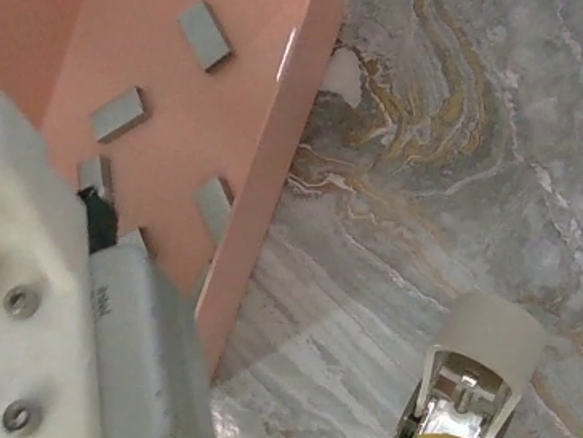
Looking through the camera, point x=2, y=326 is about 10 centimeters away.
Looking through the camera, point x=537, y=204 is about 19 centimeters away.
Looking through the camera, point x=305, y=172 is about 22 centimeters away.
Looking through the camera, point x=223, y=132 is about 24 centimeters away.
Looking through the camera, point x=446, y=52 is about 21 centimeters away.
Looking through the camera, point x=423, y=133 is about 21 centimeters away.
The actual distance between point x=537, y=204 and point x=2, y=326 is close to 16 centimeters.
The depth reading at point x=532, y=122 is 20 centimeters.
